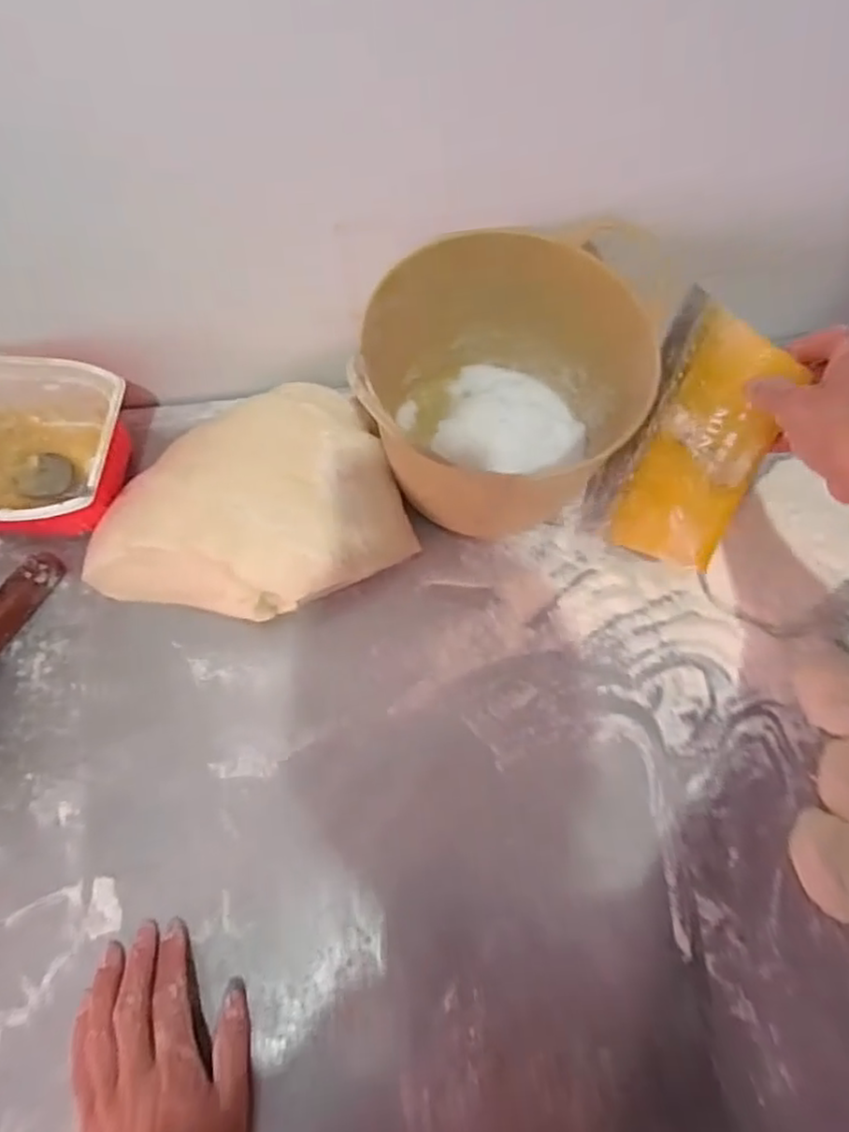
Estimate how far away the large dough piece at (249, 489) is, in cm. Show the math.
Edges: (85, 582), (383, 452)
True size ≈ 25.4 cm
Size in the image = √((383 − 85)² + (582 − 452)²) = 325 px
Focal length ≈ 670 px
Distance from the camera = focal length × true size / size in the image = 670 × 25.4 / 325 = 52.4 cm
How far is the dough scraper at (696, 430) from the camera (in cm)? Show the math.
Edges: (743, 321), (630, 553)
True size ≈ 18.8 cm
Size in the image = √((743 − 630)² + (553 − 321)²) = 258 px
Distance from the camera = focal length × true size / size in the image = 670 × 18.8 / 258 = 48.8 cm
